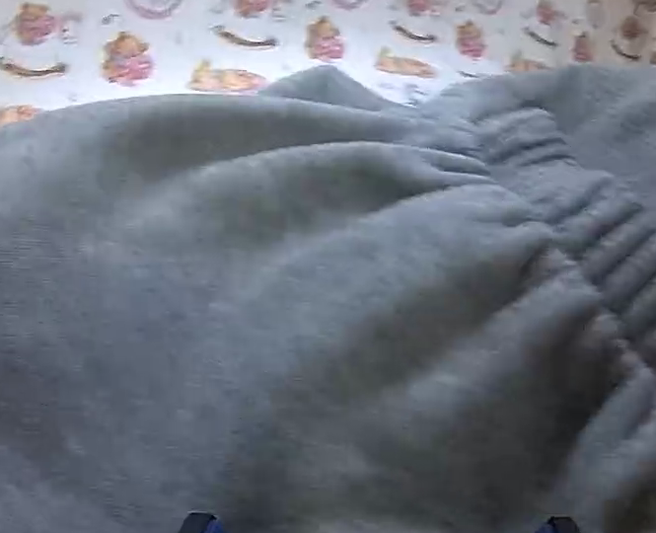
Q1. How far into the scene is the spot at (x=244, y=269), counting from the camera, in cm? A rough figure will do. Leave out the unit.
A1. 14

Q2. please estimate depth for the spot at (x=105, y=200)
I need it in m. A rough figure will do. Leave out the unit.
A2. 0.14

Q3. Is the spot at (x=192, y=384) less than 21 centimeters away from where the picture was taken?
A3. yes

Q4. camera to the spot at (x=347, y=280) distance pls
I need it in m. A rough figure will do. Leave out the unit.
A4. 0.14

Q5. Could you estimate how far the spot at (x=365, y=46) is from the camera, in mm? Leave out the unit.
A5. 406

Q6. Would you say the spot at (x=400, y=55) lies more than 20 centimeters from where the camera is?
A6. yes

